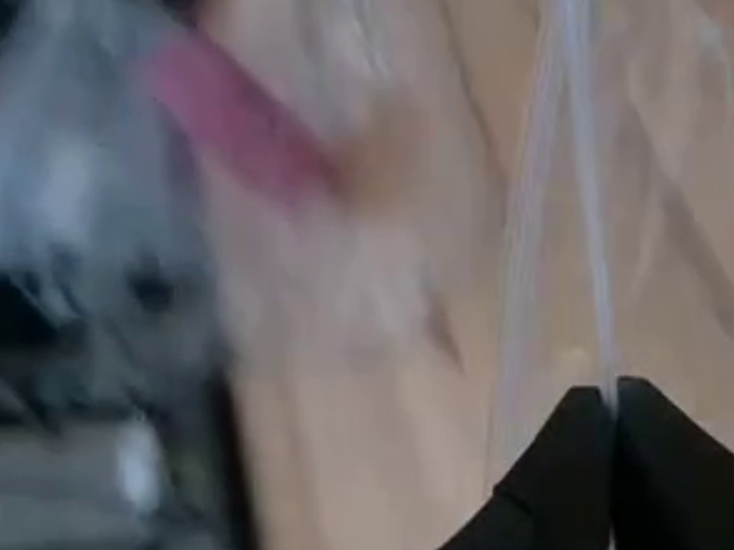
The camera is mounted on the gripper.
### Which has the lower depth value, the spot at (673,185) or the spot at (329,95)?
The spot at (673,185).

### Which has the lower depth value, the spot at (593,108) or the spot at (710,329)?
The spot at (710,329).

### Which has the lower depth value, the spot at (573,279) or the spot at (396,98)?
The spot at (573,279).

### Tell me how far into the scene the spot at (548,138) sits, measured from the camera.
32.2 cm.

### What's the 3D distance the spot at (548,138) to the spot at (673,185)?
7.0 cm.

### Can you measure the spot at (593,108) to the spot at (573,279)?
6.7 cm.

